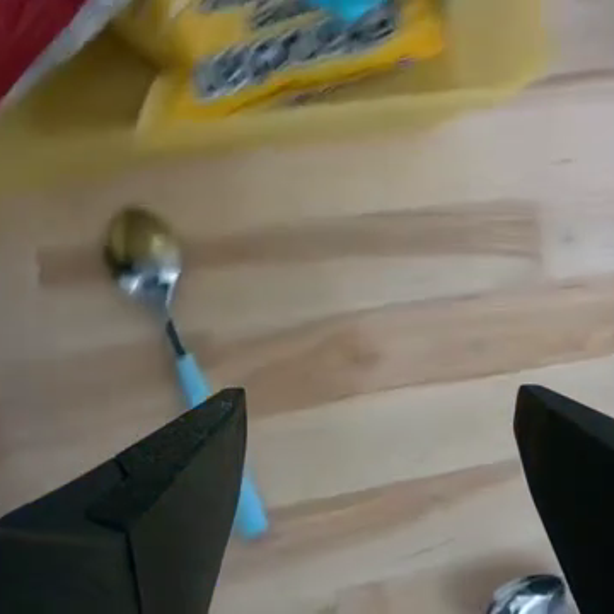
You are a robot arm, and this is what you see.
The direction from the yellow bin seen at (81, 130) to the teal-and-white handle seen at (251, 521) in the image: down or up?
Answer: Down.
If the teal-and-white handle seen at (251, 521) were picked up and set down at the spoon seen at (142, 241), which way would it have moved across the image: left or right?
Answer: Left.
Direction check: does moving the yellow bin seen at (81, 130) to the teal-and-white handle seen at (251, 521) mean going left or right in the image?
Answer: Right.
